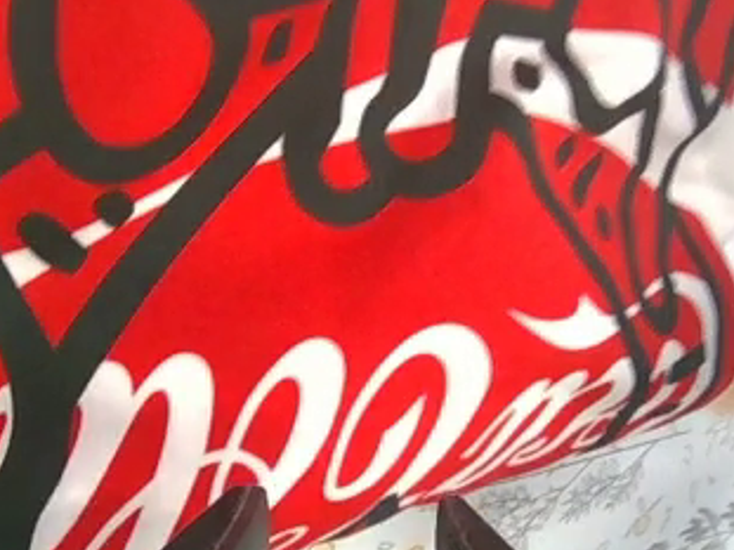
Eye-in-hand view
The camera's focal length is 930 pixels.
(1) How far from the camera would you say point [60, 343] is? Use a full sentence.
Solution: The z-distance from the camera to point [60, 343] is 15.5 centimeters.
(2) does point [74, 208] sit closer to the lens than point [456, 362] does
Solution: yes
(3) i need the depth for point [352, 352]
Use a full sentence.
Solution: The estimated depth of point [352, 352] from the camera is 18.9 centimeters.
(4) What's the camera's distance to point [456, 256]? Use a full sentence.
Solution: Measured from the camera, point [456, 256] is 19.8 centimeters away.
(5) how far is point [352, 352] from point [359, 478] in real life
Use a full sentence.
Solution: distance from point [359, 478] to point [352, 352] is roughly 3.0 centimeters
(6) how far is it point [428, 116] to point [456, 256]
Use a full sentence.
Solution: Point [456, 256] lies at a distance from point [428, 116] of about 2.9 centimeters.
